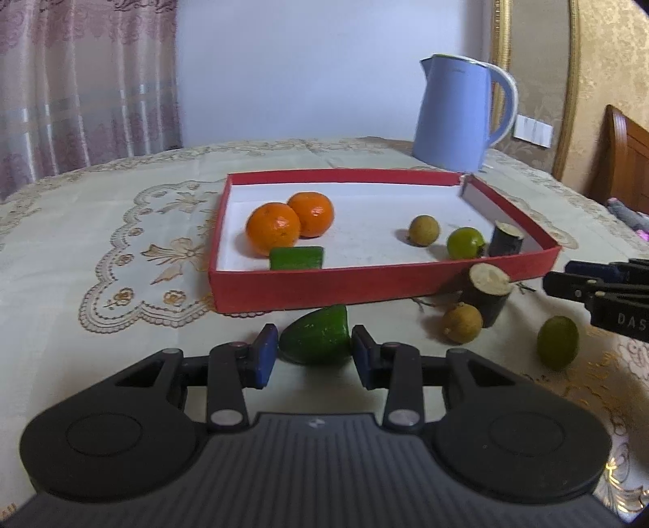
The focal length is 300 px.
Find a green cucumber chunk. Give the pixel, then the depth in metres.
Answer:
(295, 257), 0.191 metres

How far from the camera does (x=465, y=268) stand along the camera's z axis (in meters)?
0.200

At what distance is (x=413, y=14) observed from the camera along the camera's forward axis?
800 mm

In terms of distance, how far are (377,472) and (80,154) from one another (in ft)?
3.404

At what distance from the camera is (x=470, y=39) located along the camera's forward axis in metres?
0.798

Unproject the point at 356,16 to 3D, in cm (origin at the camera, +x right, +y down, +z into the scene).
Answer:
(14.6, -88.8, 84.8)

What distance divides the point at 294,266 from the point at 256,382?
0.098m

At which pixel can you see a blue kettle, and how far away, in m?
(458,114), 0.479 m

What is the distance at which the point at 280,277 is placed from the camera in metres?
0.178

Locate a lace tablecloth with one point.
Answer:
(101, 252)

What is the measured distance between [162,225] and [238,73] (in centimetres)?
102.2

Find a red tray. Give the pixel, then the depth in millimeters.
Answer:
(308, 286), 186 millimeters

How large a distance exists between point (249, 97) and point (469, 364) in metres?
1.238

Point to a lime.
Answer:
(557,342)

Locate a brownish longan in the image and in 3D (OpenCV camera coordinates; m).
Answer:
(424,230), at (0.097, -0.024, 0.262)

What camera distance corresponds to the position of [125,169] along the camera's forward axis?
0.452 m

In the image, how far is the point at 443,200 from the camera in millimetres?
371

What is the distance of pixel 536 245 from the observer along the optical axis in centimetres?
26.3

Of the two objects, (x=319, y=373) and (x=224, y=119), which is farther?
(x=224, y=119)

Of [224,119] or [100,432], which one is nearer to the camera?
[100,432]

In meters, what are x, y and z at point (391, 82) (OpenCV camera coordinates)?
(0.283, -0.661, 0.982)

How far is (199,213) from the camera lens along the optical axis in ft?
1.024

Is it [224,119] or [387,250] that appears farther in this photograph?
[224,119]
